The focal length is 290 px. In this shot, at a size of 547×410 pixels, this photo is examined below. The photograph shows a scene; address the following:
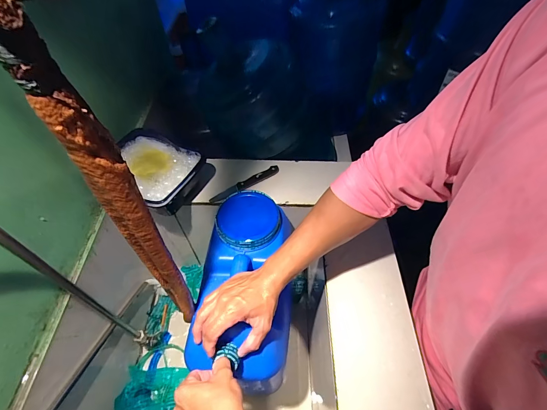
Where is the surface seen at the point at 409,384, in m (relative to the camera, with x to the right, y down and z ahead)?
(0.209, 0.277, 0.449)

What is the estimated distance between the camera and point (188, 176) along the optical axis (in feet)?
1.95

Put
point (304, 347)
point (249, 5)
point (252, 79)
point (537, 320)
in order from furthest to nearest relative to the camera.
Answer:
point (304, 347) > point (249, 5) > point (252, 79) > point (537, 320)

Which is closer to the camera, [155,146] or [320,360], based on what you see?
[155,146]

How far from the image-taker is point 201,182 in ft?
2.25

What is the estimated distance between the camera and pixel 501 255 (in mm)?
249

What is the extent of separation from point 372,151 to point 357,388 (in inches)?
14.01

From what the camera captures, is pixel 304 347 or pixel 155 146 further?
pixel 304 347

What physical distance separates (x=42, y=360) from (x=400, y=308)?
1.984ft

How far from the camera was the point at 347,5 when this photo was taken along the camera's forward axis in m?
0.76

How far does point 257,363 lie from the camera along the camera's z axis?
0.45 meters

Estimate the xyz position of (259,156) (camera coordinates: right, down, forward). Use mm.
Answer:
(-37, -123, 743)

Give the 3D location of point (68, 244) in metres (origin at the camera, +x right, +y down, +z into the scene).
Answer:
(-0.384, 0.075, 0.546)

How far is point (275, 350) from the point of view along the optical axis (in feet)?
1.51

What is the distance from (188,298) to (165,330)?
0.44 meters

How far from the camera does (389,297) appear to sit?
0.52 metres

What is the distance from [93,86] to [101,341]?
0.60 m

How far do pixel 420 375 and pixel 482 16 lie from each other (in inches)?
29.95

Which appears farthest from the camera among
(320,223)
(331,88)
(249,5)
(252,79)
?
(331,88)

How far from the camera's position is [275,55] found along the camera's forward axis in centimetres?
69.1

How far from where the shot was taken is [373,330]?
1.623 feet

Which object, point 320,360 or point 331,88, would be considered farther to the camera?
point 331,88

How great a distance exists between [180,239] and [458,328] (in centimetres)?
70.6
